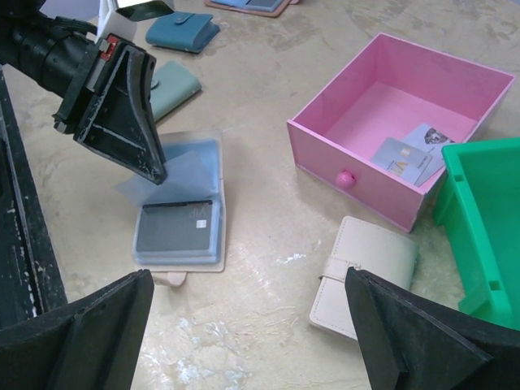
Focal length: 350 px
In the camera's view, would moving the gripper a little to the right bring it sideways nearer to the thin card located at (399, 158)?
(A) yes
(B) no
A
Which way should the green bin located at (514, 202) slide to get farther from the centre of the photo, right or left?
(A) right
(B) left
A
